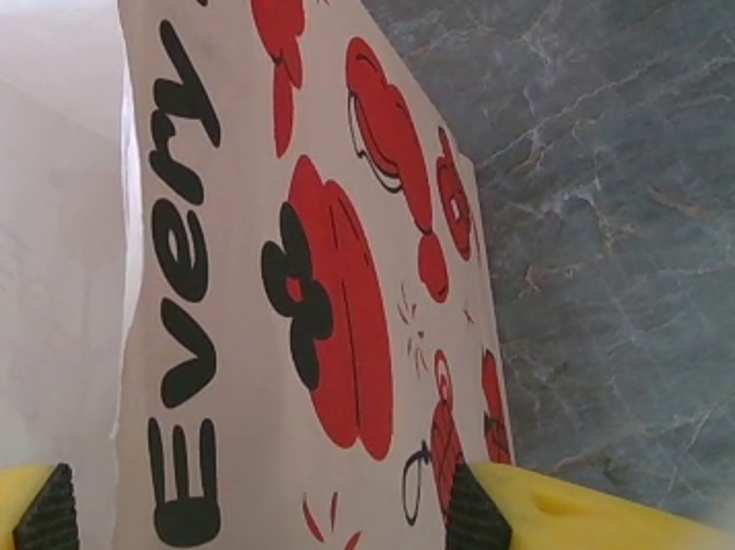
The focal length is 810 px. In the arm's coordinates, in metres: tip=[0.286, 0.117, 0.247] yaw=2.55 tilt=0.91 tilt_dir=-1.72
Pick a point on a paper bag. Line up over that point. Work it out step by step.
Paper bag: at (287, 522)
Going straight down, the gripper lands at: (260, 500)
Gap right in the image ≈ -0.004 m
Gap up in the image ≈ -0.003 m
Image right, in the arm's axes = (cos(yaw), sin(yaw)) = (cos(2.55), sin(2.55)) = (-0.830, 0.558)
Image up, in the arm's axes = (-sin(yaw), cos(yaw)) = (-0.558, -0.830)
Move = gap right × image right + gap up × image up = -0.004 × (-0.830, 0.558) + (-0.003) × (-0.558, -0.830) = (0.005, 0.000) m
Goal = tip + move = (0.286, 0.117) + (0.005, 0.000) = (0.291, 0.117) m
Length of the move = √(0.005² + 0.000²) = 0.005 m
Lined up before the move (within 0.02 m)? 0.005 < 0.02, so yes
